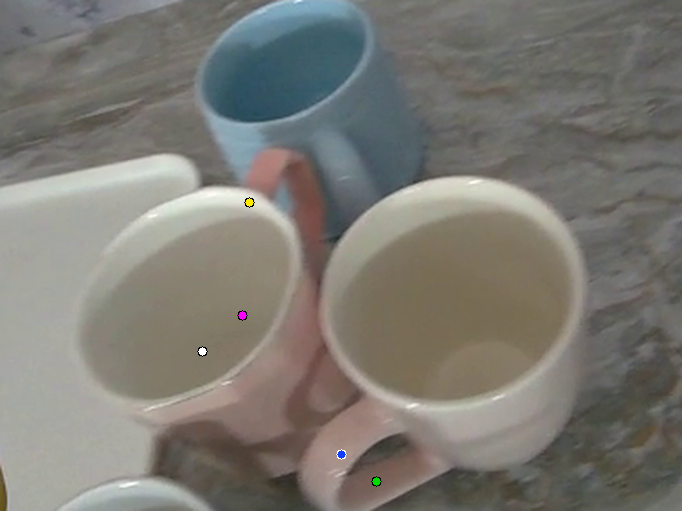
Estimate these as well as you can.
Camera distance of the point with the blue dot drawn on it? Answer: 21.2 centimetres
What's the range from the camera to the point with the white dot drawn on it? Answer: 28.4 centimetres
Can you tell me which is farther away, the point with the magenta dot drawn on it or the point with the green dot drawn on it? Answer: the point with the magenta dot drawn on it
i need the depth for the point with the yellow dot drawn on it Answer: 24.9 centimetres
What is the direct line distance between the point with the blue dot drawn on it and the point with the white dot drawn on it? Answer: 9.3 centimetres
